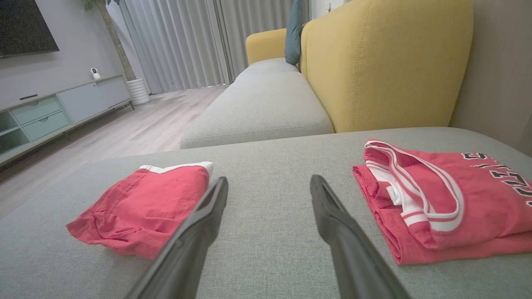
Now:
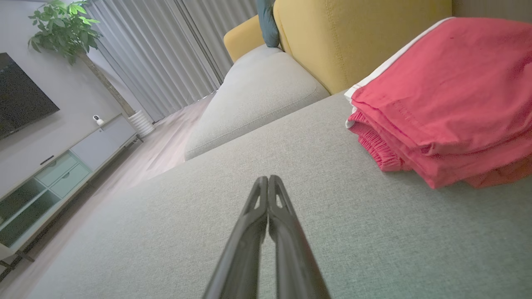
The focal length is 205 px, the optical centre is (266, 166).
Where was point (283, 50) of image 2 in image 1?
[300, 70]
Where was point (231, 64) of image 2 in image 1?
[246, 64]
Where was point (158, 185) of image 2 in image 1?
[153, 166]
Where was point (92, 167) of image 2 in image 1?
[73, 119]
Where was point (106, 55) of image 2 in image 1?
[125, 12]
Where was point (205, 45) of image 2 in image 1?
[226, 37]
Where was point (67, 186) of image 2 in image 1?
[41, 130]
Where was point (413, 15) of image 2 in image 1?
[426, 87]
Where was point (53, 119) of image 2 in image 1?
[48, 58]
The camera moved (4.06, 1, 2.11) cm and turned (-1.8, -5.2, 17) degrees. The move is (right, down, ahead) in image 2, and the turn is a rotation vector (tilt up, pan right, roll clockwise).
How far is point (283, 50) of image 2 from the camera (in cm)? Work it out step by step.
Same point in image 1: (300, 70)
Lens distortion: small
With the camera's turn undone = (300, 70) rotated by (1.8, 5.2, -17) degrees = (288, 52)
Parallax in x = 288 − 283 = 5 px, too small to triangulate
Estimated depth ≈ 170.9 cm
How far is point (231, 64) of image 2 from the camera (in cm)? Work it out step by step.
Same point in image 1: (246, 64)
Lens distortion: small
With the camera's turn undone = (246, 64) rotated by (1.8, 5.2, -17) degrees = (234, 65)
Parallax in x = 234 − 231 = 3 px, too small to triangulate
Estimated depth ≈ 349.7 cm
